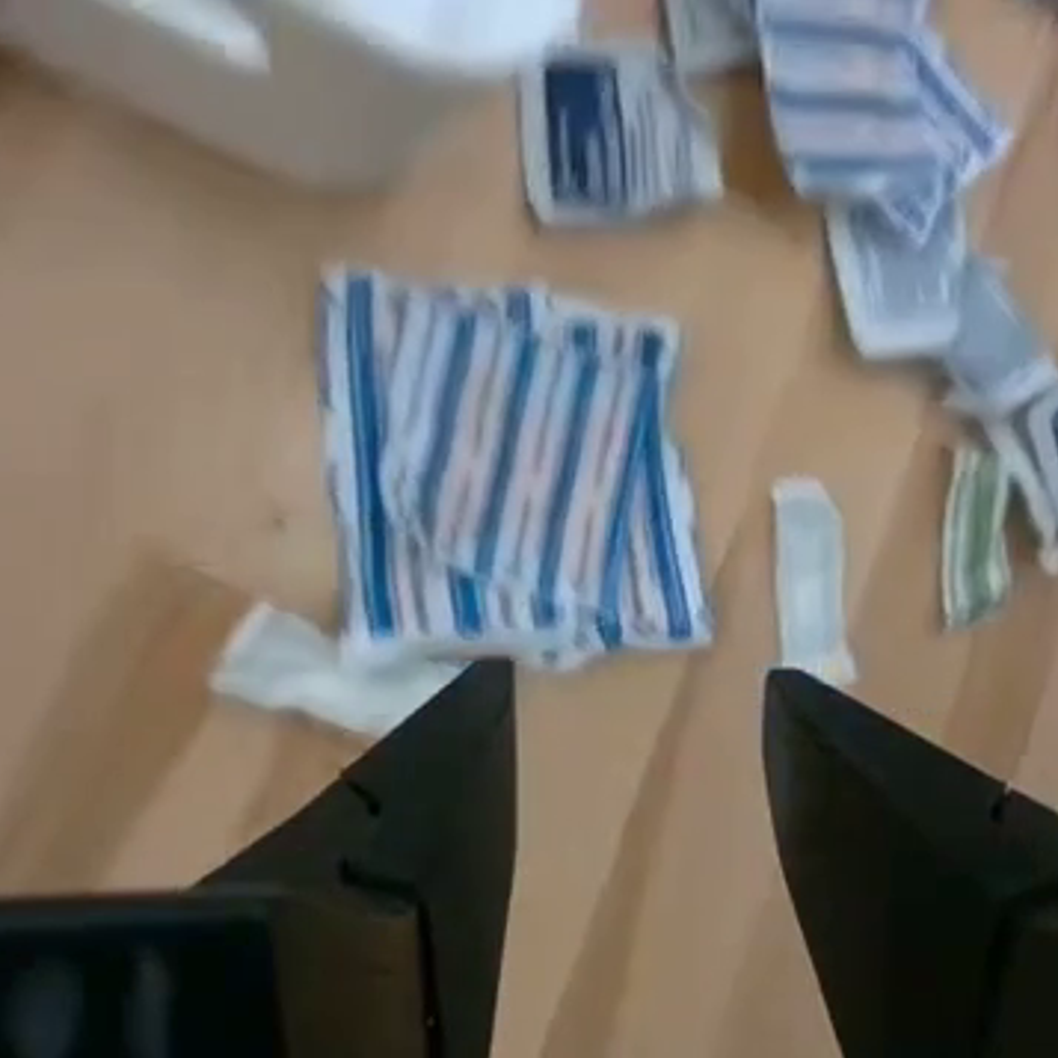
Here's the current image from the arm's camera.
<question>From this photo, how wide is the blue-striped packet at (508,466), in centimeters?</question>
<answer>~8.7cm</answer>
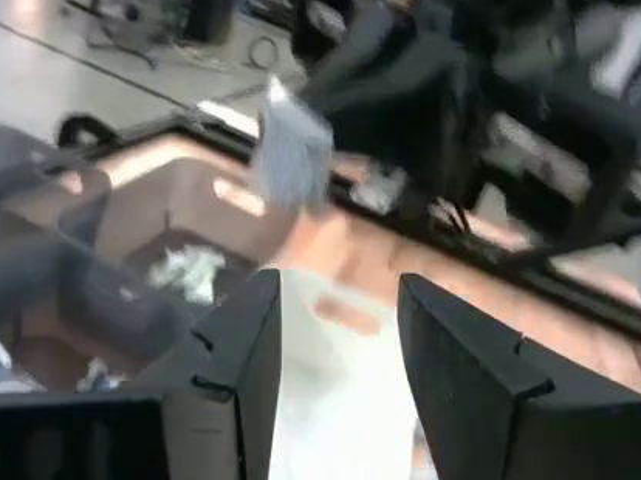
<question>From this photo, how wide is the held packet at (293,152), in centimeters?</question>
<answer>~2.8cm</answer>
